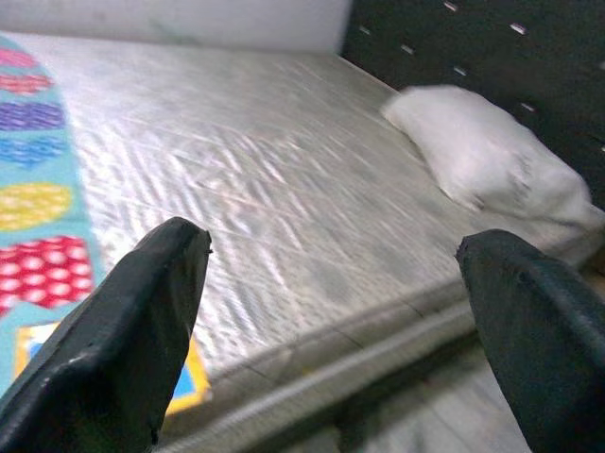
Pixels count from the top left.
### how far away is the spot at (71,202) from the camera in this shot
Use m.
approx. 0.635 m

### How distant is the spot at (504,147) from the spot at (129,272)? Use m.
approx. 1.022 m

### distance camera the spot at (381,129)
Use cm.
approx. 121.5 cm

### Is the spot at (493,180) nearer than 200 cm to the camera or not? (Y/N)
Y

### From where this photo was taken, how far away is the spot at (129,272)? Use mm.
approx. 71 mm

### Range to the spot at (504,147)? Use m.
approx. 0.929 m

